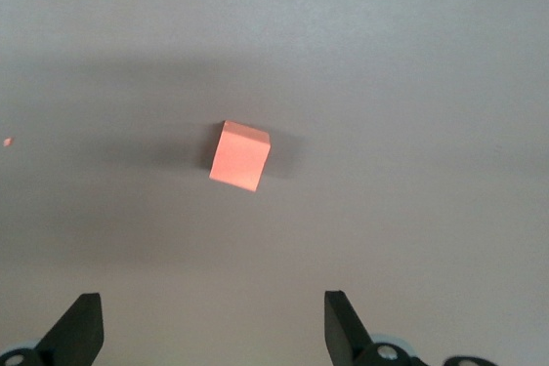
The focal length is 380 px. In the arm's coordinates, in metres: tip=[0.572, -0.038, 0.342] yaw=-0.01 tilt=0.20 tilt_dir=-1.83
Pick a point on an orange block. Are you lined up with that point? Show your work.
Orange block: pixel (243, 146)
Going straight down, the gripper lands at: (238, 137)
Error right in the picture ≈ 0.006 m
Error up in the picture ≈ -0.011 m
Picture right, in the arm's axes = (cos(yaw), sin(yaw)) = (cos(-0.01), sin(-0.01)) = (1.000, -0.010)
Picture up, in the arm's axes = (-sin(yaw), cos(yaw)) = (0.010, 1.000)
Move = error right * picture right + error up * picture up = 0.006 * (1.000, -0.010) + (-0.011) * (0.010, 1.000) = (0.006, -0.011) m
Goal = tip + move = (0.572, -0.038) + (0.006, -0.011) = (0.578, -0.049) m
Distance to move = sqrt(0.006^2 + (-0.011)^2) = 0.013 m
Lined up (within 0.02 m)? 0.013 < 0.02, so yes
